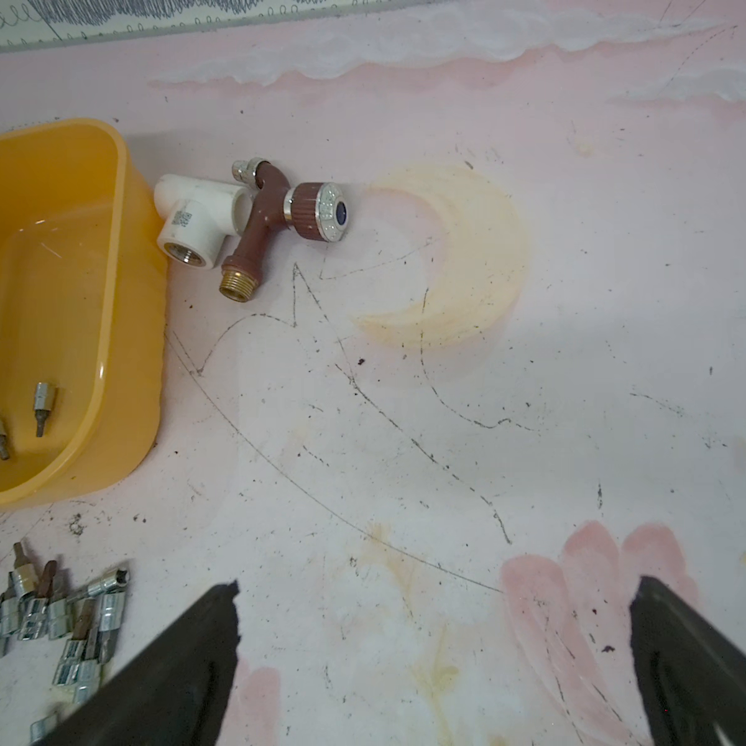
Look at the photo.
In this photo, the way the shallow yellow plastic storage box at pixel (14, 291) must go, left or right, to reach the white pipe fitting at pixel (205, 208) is right.
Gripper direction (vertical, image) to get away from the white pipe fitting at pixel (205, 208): down.
